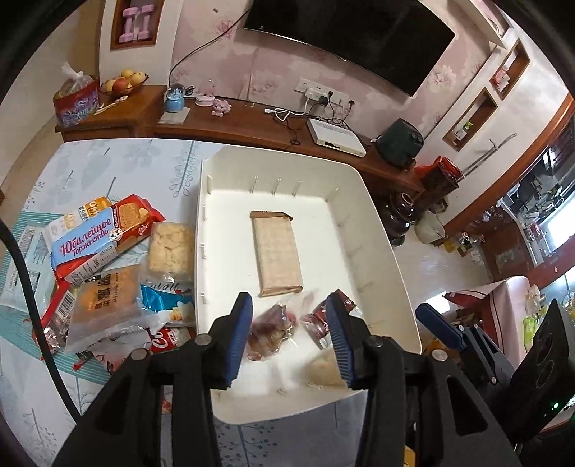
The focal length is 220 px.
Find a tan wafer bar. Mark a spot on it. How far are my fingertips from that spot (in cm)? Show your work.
Where the fingertips would meet: at (286, 301), depth: about 13.1 cm
Tan wafer bar: at (277, 252), depth: about 29.6 cm
Ahead = object depth - fingertip depth = 29.6 - 13.1 = 16.5 cm
Right of the fingertips: about -1.2 cm
Down from the fingertips: about -2.3 cm
Total distance = sqrt(ahead^2 + right^2 + down^2) = sqrt(16.5^2 + (-1.2)^2 + (-2.3)^2) = 16.7 cm
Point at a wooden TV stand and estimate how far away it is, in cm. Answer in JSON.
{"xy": [252, 126], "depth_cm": 95.5}
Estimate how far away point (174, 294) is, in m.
0.205
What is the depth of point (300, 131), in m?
1.064
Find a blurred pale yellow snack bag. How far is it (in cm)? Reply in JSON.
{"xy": [322, 366], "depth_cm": 23.3}
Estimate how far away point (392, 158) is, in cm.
126.7
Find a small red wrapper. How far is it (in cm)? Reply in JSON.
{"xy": [316, 323], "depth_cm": 27.6}
